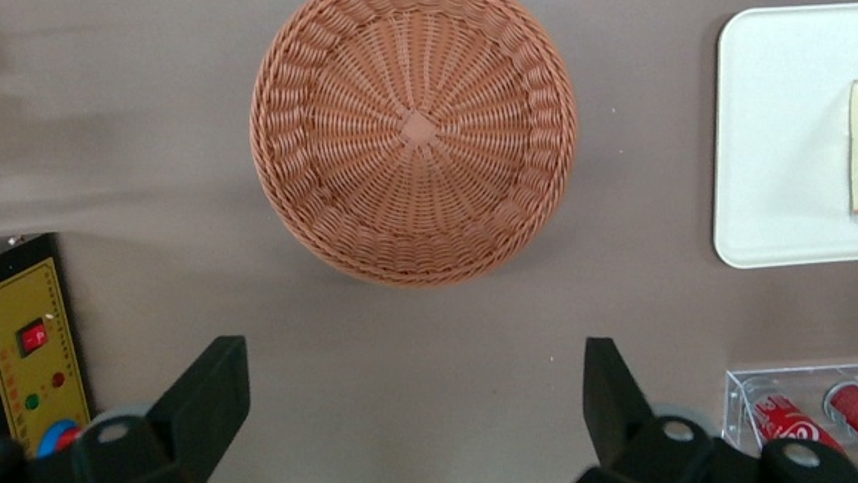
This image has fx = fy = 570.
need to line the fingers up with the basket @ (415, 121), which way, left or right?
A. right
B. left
B. left
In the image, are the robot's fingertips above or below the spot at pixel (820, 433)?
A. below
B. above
B. above
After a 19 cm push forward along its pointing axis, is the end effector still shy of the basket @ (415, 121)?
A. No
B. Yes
B. Yes
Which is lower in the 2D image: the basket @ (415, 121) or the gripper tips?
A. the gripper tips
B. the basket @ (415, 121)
A. the gripper tips
